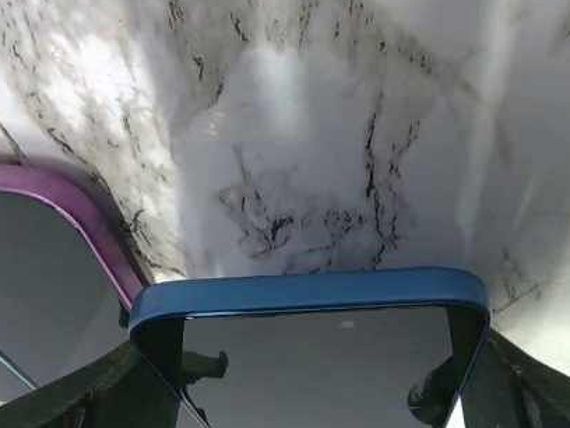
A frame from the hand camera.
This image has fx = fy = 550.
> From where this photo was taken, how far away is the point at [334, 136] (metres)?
Somewhere near 0.109 metres.
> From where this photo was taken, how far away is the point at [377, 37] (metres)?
Somewhere near 0.092 metres.
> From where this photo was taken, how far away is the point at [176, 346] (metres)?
Somewhere near 0.131 metres.
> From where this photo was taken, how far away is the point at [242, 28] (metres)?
Somewhere near 0.098 metres.
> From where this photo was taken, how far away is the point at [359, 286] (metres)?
Somewhere near 0.116 metres.
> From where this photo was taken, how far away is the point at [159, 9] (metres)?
Somewhere near 0.100 metres.
